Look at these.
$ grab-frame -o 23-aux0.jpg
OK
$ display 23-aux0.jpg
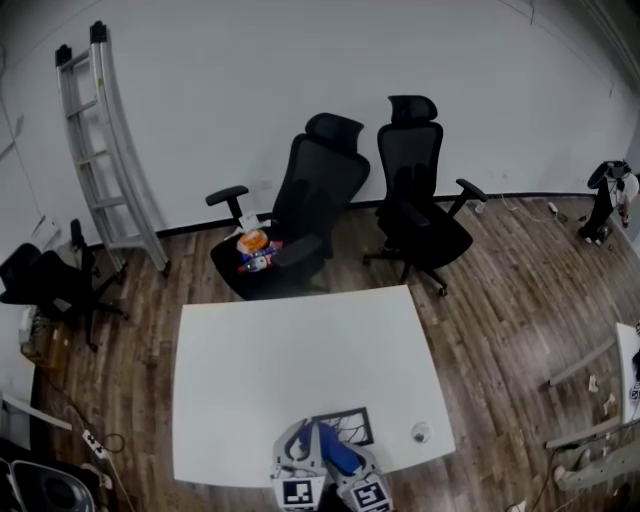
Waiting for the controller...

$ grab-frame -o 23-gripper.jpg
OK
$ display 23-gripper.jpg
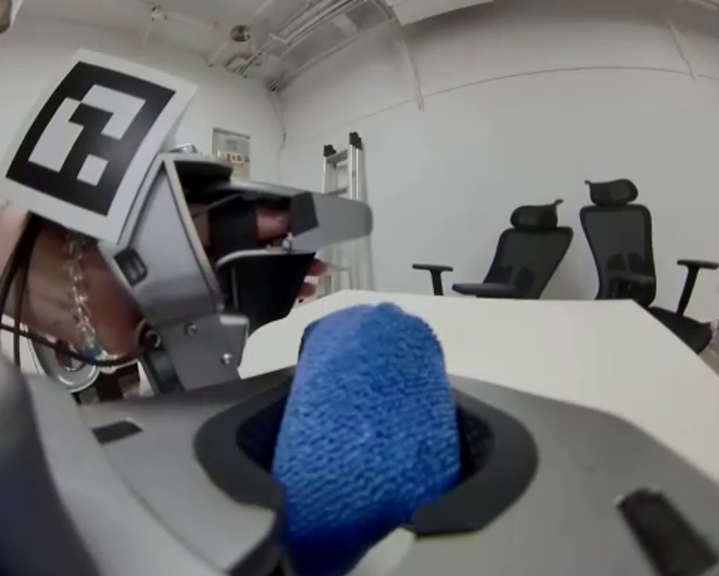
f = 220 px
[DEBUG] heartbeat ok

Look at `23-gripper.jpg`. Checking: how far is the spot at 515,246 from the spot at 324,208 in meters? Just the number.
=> 1.35
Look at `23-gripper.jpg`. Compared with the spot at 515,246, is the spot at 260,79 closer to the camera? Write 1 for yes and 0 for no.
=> 0
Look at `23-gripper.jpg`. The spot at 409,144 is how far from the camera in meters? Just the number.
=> 1.66
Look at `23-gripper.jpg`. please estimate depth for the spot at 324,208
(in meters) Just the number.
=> 0.11
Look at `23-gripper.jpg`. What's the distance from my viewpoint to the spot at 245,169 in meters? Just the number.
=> 2.12
